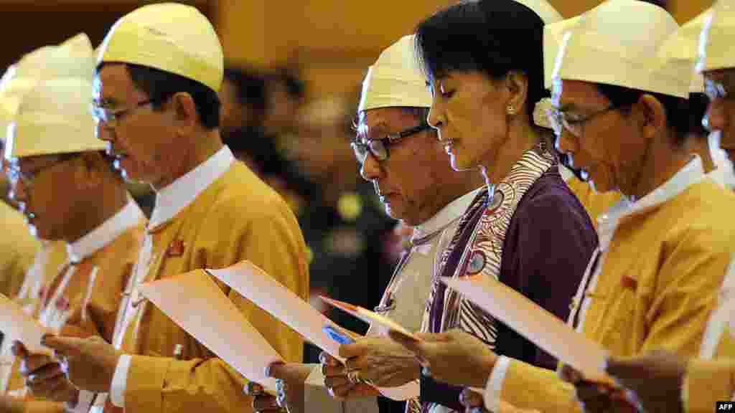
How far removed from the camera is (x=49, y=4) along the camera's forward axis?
18651 millimetres

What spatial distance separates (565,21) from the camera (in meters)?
5.38

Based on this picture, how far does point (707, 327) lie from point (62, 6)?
1475 cm

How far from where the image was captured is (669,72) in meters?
4.69

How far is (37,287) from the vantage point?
372 inches

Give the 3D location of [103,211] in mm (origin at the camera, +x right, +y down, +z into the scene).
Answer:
(-870, 15, 8547)

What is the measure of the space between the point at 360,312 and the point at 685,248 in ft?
1.91

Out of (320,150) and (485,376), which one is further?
(320,150)

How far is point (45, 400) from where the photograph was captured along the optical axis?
8.35m

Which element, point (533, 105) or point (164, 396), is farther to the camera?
point (164, 396)

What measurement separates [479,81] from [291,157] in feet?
28.5

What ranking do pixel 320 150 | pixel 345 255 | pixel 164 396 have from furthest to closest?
pixel 320 150 > pixel 345 255 > pixel 164 396

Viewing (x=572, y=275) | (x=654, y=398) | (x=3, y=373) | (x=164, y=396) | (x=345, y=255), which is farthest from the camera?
(x=345, y=255)

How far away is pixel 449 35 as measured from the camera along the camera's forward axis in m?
5.38

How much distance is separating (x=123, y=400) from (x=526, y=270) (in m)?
1.90

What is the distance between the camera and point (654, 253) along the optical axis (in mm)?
4489

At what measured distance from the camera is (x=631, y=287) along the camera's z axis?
4.59 m

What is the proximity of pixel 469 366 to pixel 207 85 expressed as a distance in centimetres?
301

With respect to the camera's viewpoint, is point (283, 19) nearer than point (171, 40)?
No

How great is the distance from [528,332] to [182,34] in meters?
3.41

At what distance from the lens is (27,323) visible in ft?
22.0

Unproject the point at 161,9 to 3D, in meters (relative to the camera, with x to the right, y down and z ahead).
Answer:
(-0.60, -0.58, 7.58)

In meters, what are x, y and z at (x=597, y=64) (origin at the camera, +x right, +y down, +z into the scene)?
(0.42, -0.26, 4.74)
